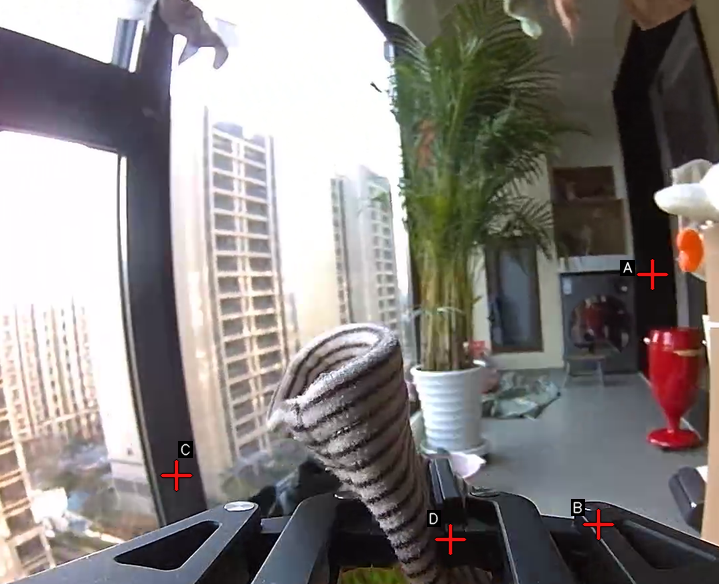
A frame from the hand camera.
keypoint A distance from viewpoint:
3505 millimeters
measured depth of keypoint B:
78 millimeters
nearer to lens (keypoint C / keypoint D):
Keypoint D
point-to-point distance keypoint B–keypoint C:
954 millimeters
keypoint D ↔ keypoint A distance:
4120 millimeters
